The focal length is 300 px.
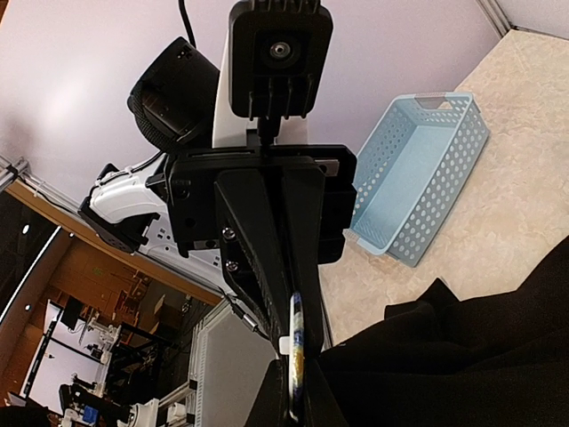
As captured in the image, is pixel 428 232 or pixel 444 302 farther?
pixel 428 232

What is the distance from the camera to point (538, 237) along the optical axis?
28.6 centimetres

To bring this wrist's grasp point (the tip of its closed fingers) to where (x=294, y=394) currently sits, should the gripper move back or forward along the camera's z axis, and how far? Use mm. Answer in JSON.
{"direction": "back", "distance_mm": 22}

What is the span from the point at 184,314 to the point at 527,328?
387.3cm

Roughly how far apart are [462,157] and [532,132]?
0.131m

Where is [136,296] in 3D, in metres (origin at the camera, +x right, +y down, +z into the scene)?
(-2.595, 1.421, 4.664)

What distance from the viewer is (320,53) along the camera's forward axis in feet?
0.330

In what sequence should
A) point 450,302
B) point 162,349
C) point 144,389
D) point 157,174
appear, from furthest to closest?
point 162,349 > point 144,389 > point 450,302 > point 157,174

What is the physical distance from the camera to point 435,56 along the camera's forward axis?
0.551 metres

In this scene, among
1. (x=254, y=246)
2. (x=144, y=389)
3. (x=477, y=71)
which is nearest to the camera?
(x=254, y=246)

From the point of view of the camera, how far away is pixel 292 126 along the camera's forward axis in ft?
0.496

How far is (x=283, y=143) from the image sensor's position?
0.522ft

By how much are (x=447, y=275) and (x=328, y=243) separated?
296 millimetres

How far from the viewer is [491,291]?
0.312m

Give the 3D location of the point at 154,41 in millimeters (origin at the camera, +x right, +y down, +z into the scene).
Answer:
(-257, -335, 483)

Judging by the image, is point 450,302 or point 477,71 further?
point 477,71

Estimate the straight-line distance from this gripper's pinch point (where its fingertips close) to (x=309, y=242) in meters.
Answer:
0.047

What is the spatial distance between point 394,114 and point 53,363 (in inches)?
142.46

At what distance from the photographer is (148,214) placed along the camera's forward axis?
44.4 centimetres

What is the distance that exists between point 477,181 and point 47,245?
5435mm

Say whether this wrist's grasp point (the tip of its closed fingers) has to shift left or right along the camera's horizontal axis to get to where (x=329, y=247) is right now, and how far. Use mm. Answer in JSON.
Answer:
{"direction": "right", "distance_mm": 24}

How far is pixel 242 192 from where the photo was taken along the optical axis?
0.126m

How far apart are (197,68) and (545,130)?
1.555 feet

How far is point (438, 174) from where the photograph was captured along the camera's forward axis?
15.49 inches

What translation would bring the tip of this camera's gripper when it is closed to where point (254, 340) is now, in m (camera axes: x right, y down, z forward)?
(-0.078, 0.246, 0.582)

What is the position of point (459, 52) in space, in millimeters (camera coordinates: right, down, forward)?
(391, -368, 544)
